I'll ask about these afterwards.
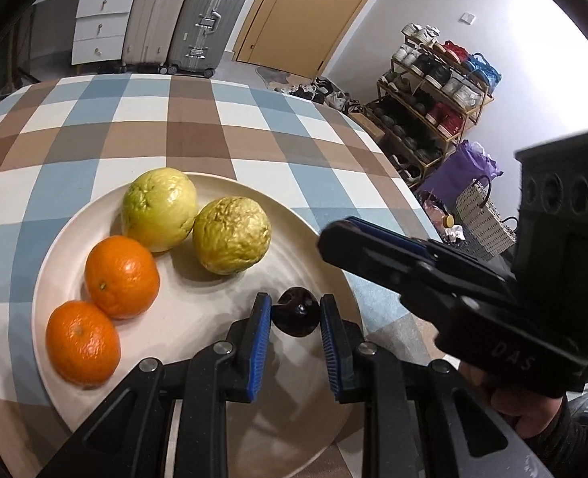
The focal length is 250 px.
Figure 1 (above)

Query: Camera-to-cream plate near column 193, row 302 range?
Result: Around 15.7 centimeters
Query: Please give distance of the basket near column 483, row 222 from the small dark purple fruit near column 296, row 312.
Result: Around 117.8 centimeters
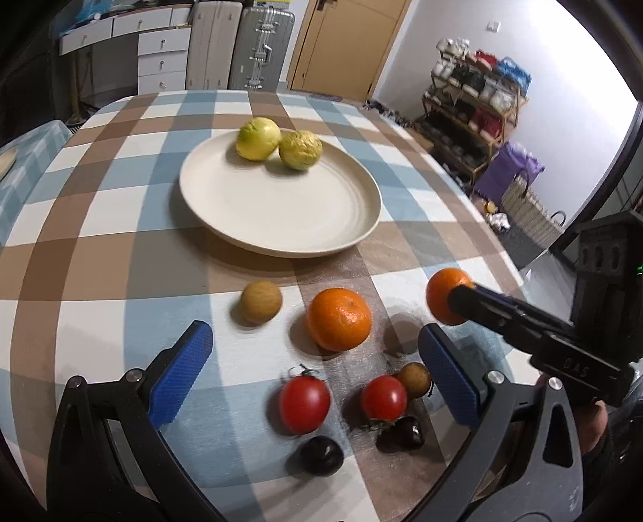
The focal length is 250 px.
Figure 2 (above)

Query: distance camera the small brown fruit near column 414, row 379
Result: Around 15.6 centimeters
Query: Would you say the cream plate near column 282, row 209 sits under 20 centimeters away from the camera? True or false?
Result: False
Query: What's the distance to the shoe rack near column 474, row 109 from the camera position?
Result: Around 131.7 centimeters
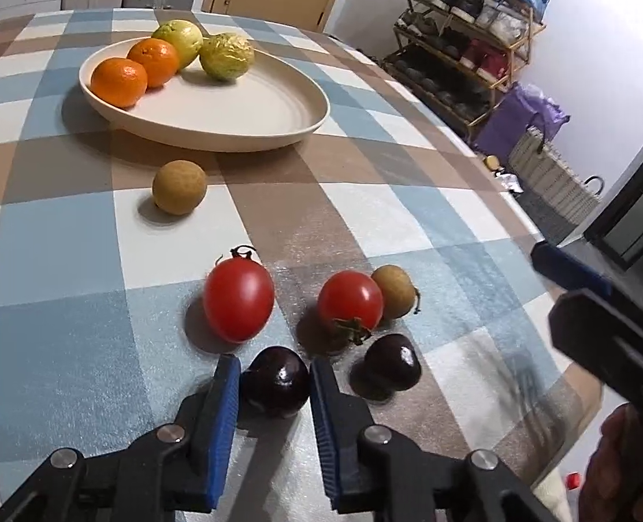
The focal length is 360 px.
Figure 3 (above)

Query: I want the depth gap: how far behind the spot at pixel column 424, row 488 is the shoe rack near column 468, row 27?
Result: Around 142.5 centimeters
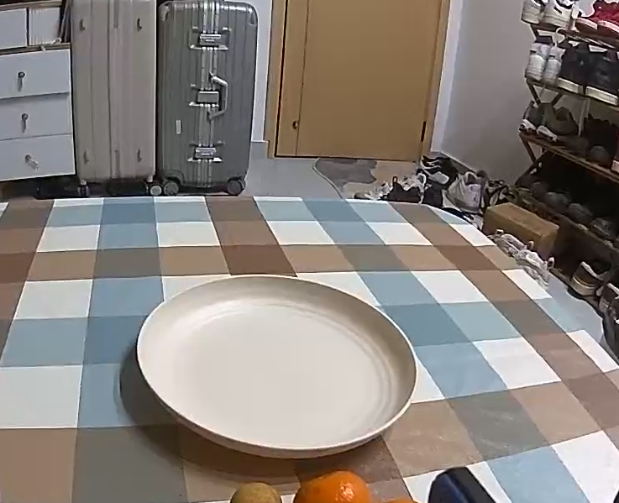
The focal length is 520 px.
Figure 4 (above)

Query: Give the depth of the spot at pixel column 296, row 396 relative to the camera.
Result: Around 39.3 centimeters
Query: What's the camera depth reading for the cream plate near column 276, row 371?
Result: Around 41.7 centimeters
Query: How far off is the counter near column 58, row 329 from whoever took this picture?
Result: Around 42.6 centimeters
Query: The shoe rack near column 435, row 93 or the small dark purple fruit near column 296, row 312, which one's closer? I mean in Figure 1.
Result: The small dark purple fruit
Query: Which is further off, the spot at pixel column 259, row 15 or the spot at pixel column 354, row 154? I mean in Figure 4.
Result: The spot at pixel column 354, row 154
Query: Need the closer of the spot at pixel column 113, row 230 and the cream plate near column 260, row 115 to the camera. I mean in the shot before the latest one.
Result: The spot at pixel column 113, row 230
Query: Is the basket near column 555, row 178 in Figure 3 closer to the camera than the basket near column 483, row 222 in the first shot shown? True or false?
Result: False
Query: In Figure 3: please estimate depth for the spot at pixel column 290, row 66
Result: Around 34.7 centimeters
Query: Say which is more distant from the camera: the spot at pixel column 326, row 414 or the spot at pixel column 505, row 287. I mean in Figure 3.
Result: The spot at pixel column 505, row 287
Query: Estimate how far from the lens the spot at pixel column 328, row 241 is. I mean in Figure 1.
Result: Around 13.1 centimeters
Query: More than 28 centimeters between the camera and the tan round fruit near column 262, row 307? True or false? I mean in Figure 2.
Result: False
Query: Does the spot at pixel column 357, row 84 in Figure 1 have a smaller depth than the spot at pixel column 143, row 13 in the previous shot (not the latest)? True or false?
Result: False
